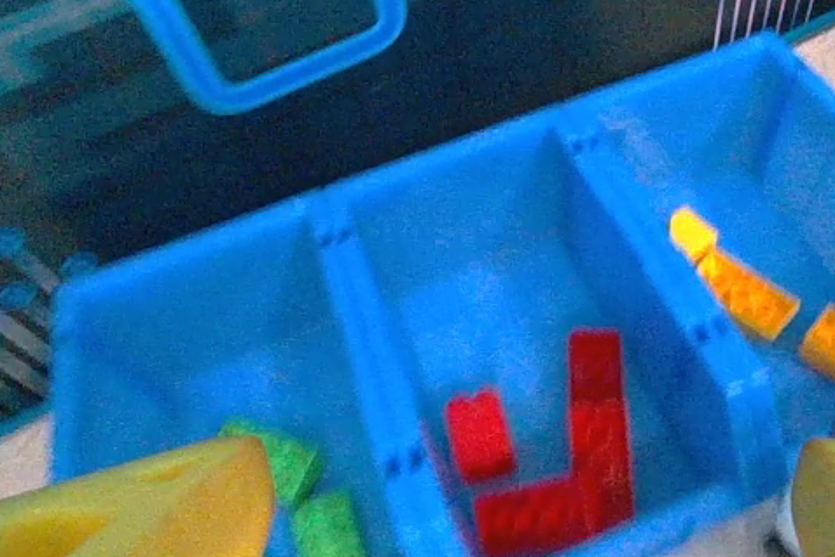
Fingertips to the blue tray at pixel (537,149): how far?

0.337 meters from the fingertips.

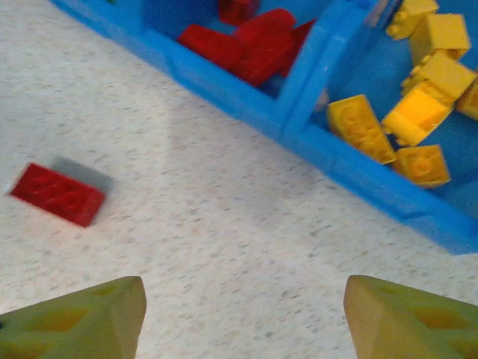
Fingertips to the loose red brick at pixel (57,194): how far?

0.203 meters from the fingertips.

